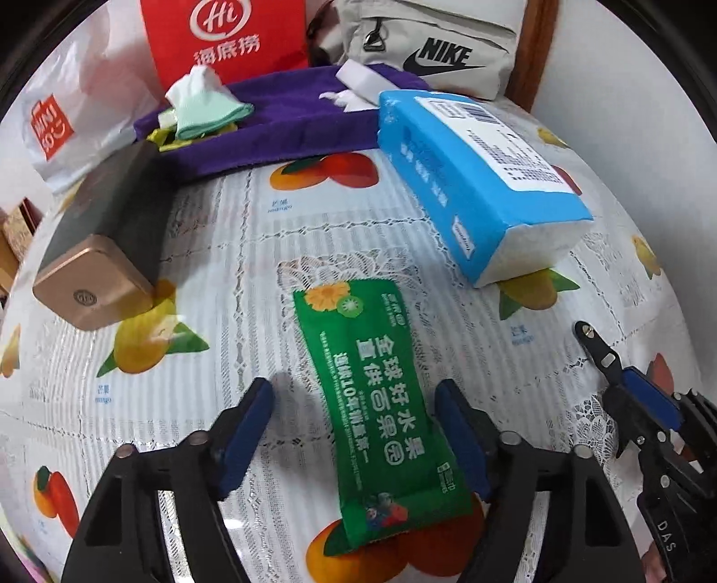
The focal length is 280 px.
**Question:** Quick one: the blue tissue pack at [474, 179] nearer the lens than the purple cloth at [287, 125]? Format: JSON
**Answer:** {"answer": true}

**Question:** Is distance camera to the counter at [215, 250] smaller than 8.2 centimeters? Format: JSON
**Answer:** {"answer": false}

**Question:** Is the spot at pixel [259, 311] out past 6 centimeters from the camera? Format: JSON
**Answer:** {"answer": true}

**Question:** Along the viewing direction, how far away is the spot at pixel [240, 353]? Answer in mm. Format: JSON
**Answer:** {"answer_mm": 128}

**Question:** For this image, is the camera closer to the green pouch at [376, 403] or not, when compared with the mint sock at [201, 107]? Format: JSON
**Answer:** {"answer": true}

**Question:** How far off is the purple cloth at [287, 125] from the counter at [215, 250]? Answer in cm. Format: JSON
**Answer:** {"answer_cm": 11.2}

